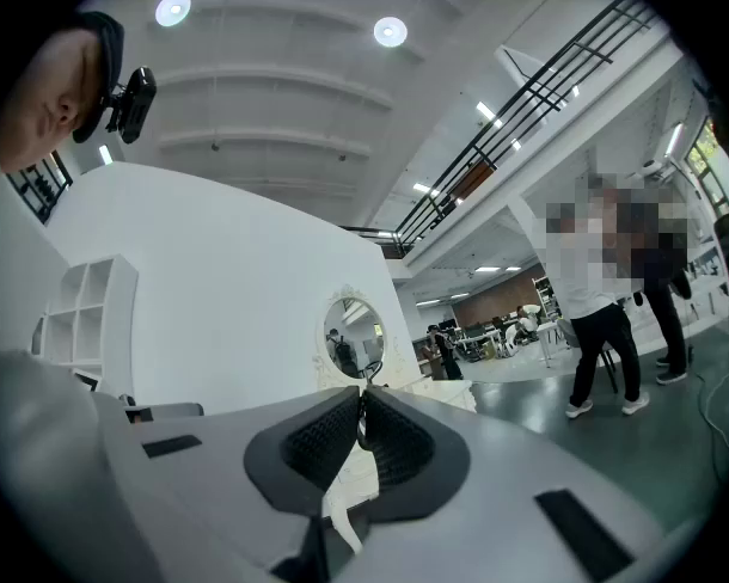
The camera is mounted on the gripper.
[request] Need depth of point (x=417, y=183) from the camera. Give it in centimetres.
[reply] It's 464.5 centimetres away.
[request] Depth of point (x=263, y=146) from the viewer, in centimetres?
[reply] The camera is 306.1 centimetres from point (x=263, y=146).
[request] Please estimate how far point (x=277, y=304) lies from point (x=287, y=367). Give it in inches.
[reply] It's about 15.2 inches.
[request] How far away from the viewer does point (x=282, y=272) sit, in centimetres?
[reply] It's 114.4 centimetres away.
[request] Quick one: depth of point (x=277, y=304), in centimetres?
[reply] Around 104.9 centimetres.
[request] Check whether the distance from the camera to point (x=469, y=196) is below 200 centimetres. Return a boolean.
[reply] false
